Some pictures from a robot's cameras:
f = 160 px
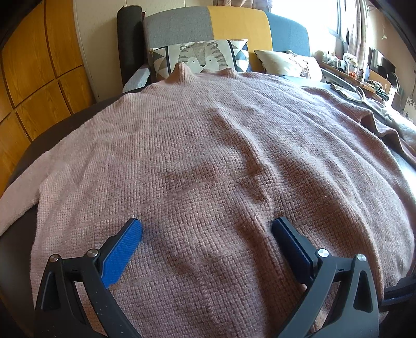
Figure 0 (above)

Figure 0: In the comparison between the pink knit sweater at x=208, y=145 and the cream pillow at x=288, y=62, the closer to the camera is the pink knit sweater.
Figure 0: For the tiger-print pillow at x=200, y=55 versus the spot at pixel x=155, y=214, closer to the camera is the spot at pixel x=155, y=214.
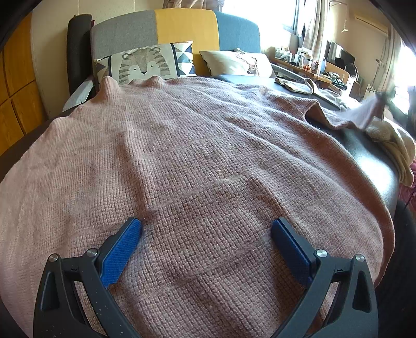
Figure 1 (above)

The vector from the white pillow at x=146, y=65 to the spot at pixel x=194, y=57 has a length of 293 millimeters.
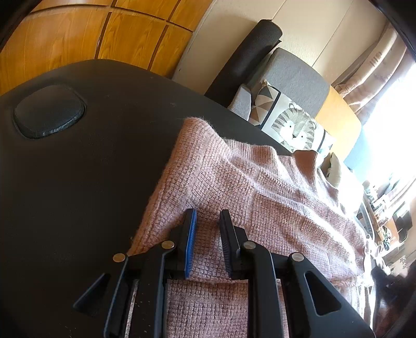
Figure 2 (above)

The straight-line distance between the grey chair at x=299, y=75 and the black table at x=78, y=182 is 926 millimeters.
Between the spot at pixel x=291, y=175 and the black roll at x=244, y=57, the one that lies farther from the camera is the black roll at x=244, y=57.
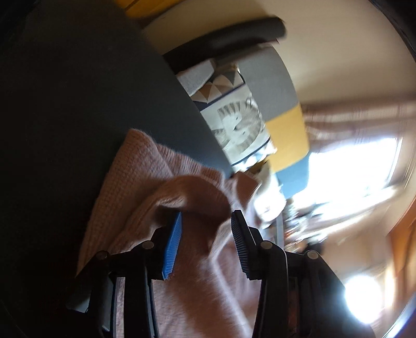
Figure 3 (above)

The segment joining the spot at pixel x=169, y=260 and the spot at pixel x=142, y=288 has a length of 27 millimeters.
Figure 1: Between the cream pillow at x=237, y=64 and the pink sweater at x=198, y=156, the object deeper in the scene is the cream pillow.
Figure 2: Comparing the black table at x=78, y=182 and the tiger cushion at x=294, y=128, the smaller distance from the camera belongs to the black table.
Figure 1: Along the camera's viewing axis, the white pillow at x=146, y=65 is 584 millimeters out.
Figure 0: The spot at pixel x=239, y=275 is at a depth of 88 millimeters.
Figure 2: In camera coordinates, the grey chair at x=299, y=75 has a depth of 603 millimeters.
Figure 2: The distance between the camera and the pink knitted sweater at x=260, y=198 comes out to 152 millimeters.
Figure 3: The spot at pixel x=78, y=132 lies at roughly 86 millimeters from the camera.
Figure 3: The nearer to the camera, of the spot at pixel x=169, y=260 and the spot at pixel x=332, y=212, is the spot at pixel x=169, y=260.
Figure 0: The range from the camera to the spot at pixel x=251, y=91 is 251 millimeters.
